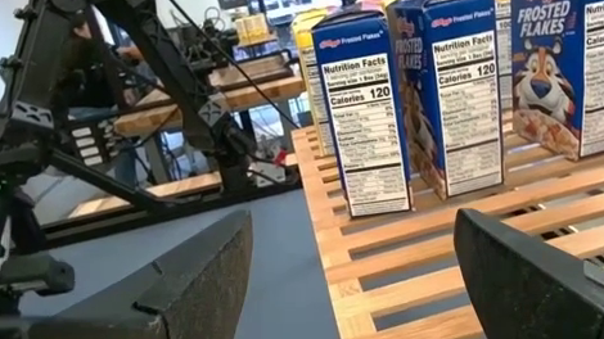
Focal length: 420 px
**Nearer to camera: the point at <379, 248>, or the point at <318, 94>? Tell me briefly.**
The point at <379, 248>.

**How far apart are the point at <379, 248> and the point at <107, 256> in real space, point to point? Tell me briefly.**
~553 millimetres

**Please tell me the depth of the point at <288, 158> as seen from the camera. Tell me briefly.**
Its depth is about 795 millimetres.

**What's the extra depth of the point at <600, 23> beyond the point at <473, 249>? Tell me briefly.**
The point at <600, 23> is farther by 148 millimetres.

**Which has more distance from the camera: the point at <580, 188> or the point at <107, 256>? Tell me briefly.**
The point at <107, 256>, it's more distant.

